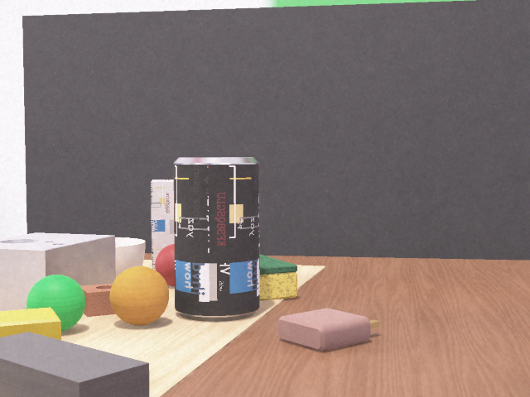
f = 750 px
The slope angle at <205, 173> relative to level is 90 deg.
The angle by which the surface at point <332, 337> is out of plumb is 0 deg.
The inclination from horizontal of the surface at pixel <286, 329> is 90 deg.
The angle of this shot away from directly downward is 87 deg.
